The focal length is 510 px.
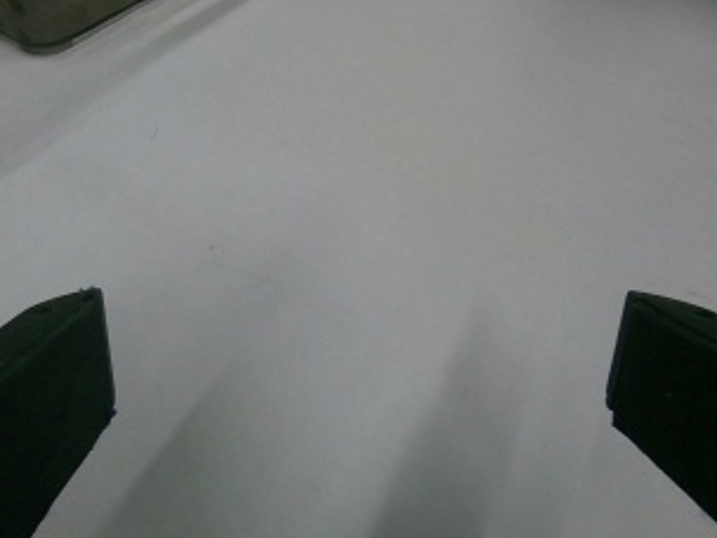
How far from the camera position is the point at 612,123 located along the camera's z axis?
22.5 centimetres

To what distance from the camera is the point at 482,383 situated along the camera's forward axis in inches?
5.47

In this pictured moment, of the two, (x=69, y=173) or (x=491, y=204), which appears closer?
(x=69, y=173)

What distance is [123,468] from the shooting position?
0.107 metres

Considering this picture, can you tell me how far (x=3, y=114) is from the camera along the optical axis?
0.160m

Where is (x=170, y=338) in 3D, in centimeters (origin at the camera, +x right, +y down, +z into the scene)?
(-4.8, 1.8, 12.7)

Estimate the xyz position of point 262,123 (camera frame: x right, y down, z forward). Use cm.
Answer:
(-3.5, -5.2, 18.2)

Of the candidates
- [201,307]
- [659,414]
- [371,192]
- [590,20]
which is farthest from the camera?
[590,20]

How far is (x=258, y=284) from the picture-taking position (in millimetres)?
142

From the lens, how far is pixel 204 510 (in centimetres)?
10.6

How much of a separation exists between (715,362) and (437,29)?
215 millimetres

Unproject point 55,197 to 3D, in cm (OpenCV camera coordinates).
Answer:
(-9.1, -2.2, 14.5)

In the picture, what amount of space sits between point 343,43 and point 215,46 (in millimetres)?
55

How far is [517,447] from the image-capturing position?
0.130 metres

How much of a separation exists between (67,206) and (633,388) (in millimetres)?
147

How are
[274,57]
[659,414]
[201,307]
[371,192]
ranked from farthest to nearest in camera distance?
[274,57] > [371,192] > [201,307] > [659,414]

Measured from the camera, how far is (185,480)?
0.109 metres

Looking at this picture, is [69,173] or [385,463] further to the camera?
[69,173]

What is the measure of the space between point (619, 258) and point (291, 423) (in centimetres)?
12.4

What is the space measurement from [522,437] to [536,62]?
7.15 inches

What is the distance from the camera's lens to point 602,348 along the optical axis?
6.06 inches

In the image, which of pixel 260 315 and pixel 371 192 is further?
pixel 371 192

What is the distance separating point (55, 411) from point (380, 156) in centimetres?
14.1
